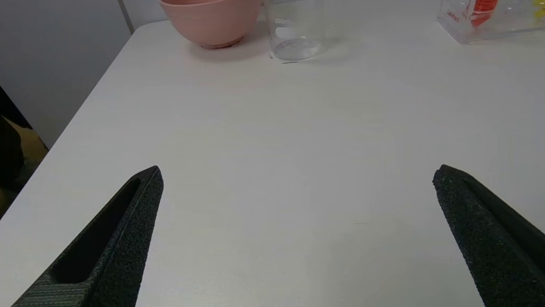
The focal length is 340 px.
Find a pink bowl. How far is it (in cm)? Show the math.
Position in the image: (214, 20)
Endpoints: (172, 22), (254, 22)
Apparent size = 254 - 172 = 82 px
Actual size: about 11.4 cm
Distance = focal length * actual size / apparent size = 340 * 11.4 / 82 = 47.3 cm
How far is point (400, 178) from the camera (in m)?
0.28
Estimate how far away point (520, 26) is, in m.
0.41
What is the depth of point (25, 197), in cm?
33.2
